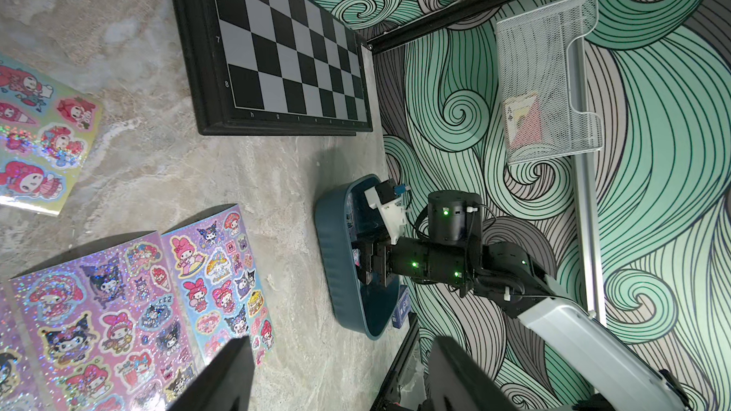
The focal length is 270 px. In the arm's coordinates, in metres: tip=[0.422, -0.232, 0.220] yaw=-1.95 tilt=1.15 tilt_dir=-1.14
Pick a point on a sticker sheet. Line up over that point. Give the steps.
Sticker sheet: pixel (25, 121)
Going straight down, the gripper lands at: (108, 305)
Error right in the picture ~ -0.064 m
Error up in the picture ~ 0.112 m
Picture right, in the arm's axes = (cos(yaw), sin(yaw)) = (cos(-1.95), sin(-1.95)) = (-0.370, -0.929)
Picture up, in the arm's axes = (-sin(yaw), cos(yaw)) = (0.929, -0.370)
Move = error right * picture right + error up * picture up = -0.064 * (-0.370, -0.929) + 0.112 * (0.929, -0.370) = (0.128, 0.018) m
New position = tip + move = (0.422, -0.232) + (0.128, 0.018) = (0.550, -0.214) m
Length of the move = sqrt(0.128**2 + 0.018**2) = 0.129 m
Lined up to begin with (within 0.02 m)? 0.129 >= 0.02, so no
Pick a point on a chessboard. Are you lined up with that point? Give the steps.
Chessboard: pixel (272, 57)
Going straight down, the gripper lands at: (108, 305)
Error right in the picture ~ 0.102 m
Error up in the picture ~ 0.254 m
Picture right, in the arm's axes = (cos(yaw), sin(yaw)) = (cos(-1.95), sin(-1.95)) = (-0.370, -0.929)
Picture up, in the arm's axes = (-sin(yaw), cos(yaw)) = (0.929, -0.370)
Move = error right * picture right + error up * picture up = 0.102 * (-0.370, -0.929) + 0.254 * (0.929, -0.370) = (0.198, -0.189) m
New position = tip + move = (0.422, -0.232) + (0.198, -0.189) = (0.620, -0.421) m
Length of the move = sqrt(0.198**2 + (-0.189)**2) = 0.274 m
Lined up (within 0.02 m)? 0.274 >= 0.02, so no
